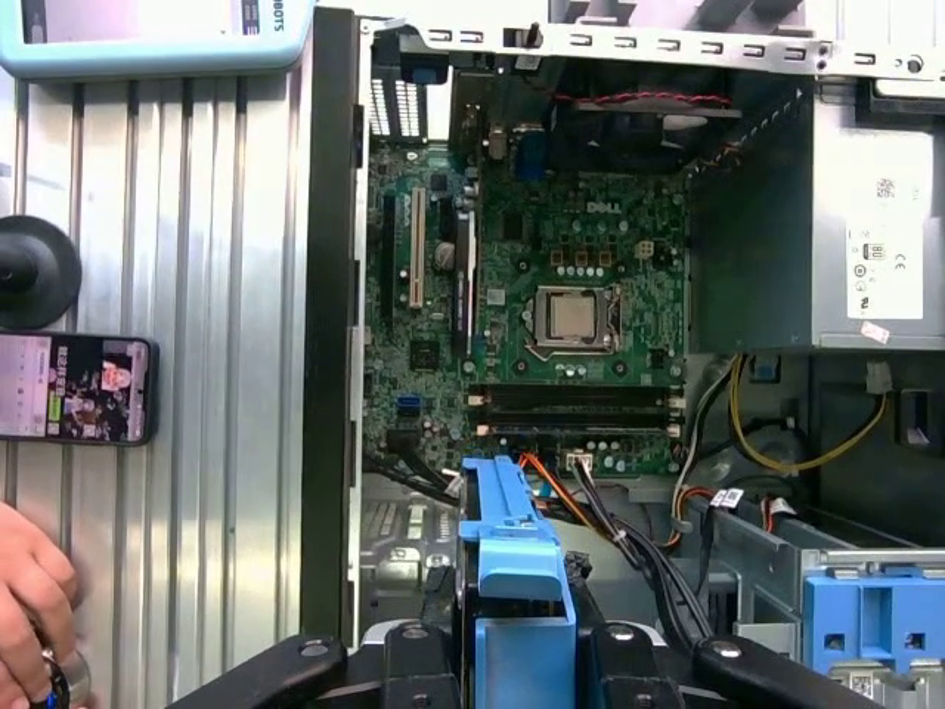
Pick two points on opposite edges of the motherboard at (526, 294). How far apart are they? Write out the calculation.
True size ≈ 20.4 cm
Opposite edges: (522, 450), (530, 175)
Size in the image = √((530 - 522)² + (450 - 175)²) = 275 px
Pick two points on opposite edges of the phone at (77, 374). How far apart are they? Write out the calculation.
True size ≈ 7.8 cm
Opposite edges: (74, 441), (80, 334)
Size in the image = √((80 - 74)² + (441 - 334)²) = 107 px
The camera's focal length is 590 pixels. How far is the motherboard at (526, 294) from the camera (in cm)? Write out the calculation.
Distance from the camera = focal length · true size / size in the image = 590 · 20.4 / 275 = 43.8 cm
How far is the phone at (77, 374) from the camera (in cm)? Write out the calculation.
Distance from the camera = focal length · true size / size in the image = 590 · 7.8 / 107 = 43.0 cm
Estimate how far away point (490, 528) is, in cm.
15.2
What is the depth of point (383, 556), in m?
0.297
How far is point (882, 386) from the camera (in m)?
0.368
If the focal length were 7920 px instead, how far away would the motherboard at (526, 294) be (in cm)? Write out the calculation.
Distance from the camera = focal length · true size / size in the image = 7920 · 20.4 / 275 = 587.5 cm
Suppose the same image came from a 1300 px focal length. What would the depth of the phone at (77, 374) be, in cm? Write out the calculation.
Distance from the camera = focal length · true size / size in the image = 1300 · 7.8 / 107 = 94.8 cm
